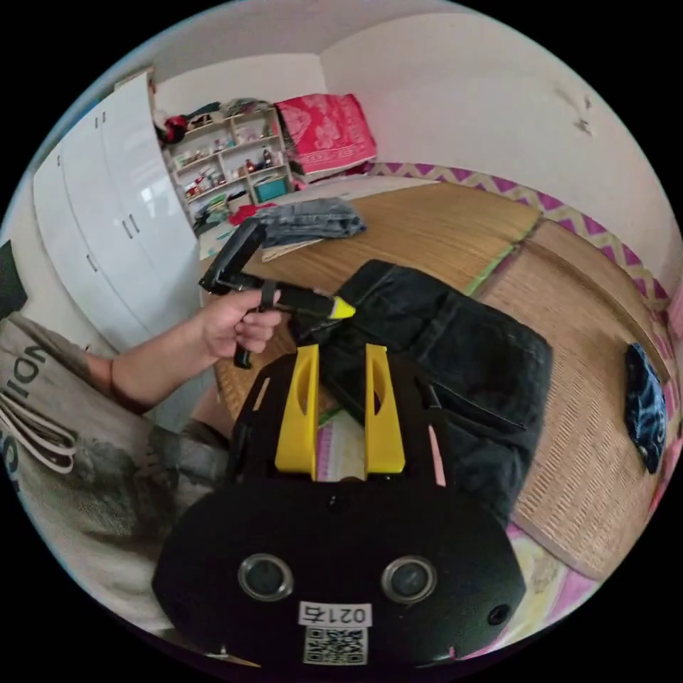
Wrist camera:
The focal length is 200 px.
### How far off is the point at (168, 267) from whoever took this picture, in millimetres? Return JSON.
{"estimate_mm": 1284}

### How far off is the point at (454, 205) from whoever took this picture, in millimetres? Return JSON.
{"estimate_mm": 848}

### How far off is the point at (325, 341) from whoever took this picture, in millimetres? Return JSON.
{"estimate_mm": 347}

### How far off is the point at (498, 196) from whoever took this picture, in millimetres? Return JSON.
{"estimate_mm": 1043}

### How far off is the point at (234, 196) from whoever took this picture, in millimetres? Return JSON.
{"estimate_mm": 1648}

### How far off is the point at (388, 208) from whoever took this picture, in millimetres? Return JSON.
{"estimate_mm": 860}

